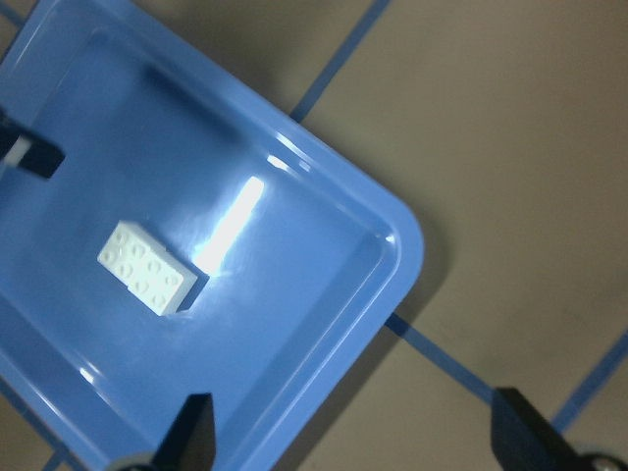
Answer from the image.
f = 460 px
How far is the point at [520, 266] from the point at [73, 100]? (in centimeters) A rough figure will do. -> 34 cm
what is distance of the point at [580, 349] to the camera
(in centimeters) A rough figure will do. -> 26 cm
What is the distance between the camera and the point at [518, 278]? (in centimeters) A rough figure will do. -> 27 cm
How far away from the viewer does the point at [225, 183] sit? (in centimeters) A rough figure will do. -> 32 cm
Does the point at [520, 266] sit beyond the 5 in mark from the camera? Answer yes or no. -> Yes
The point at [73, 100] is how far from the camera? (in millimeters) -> 354 mm
